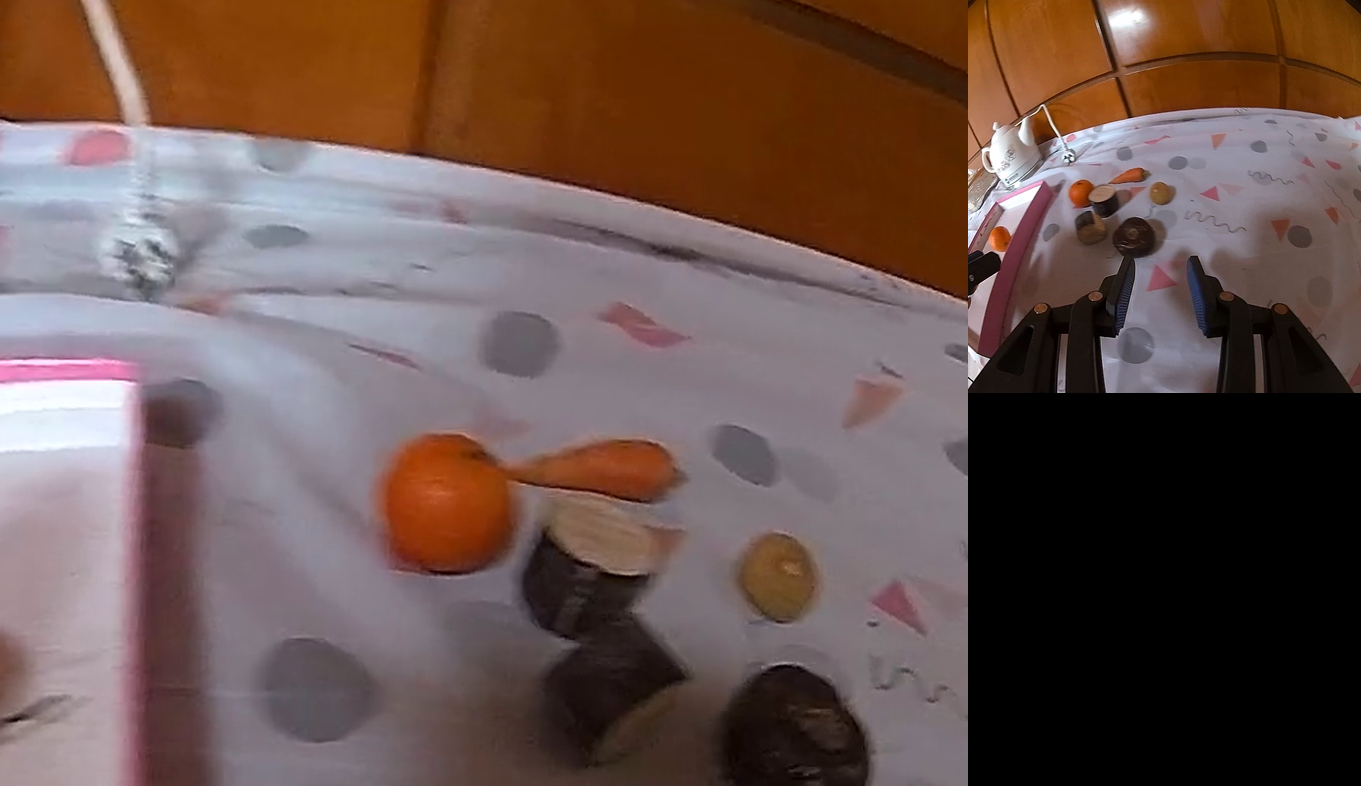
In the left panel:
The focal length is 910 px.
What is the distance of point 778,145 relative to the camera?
19.51 inches

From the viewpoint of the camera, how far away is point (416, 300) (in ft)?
1.217

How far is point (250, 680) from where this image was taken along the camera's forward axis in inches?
8.09

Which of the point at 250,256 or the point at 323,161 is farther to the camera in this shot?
the point at 323,161

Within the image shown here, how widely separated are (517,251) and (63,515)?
267mm

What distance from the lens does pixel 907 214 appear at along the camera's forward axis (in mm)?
520

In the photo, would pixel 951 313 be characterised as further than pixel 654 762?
Yes

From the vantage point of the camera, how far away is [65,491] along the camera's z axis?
0.244m

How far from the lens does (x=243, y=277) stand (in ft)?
1.240

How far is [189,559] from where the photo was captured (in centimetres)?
23.5

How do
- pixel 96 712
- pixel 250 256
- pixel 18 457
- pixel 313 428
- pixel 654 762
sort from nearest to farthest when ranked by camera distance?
pixel 96 712 → pixel 654 762 → pixel 18 457 → pixel 313 428 → pixel 250 256

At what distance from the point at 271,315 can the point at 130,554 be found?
162 mm

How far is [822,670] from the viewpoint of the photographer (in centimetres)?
26.6

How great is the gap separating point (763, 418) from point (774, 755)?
0.633ft

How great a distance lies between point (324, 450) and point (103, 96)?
0.288 metres

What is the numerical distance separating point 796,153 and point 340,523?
0.374 m

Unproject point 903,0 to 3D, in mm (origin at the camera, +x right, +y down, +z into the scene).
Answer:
(241, -236, 448)

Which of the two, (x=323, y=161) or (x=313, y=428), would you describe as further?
(x=323, y=161)

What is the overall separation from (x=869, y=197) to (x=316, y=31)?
0.328m

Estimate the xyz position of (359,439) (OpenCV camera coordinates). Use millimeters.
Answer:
(-40, 15, 291)

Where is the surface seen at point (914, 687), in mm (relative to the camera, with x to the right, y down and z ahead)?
(148, 90, 271)

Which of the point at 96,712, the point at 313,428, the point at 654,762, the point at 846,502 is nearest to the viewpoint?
the point at 96,712

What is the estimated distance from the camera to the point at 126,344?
0.974 ft
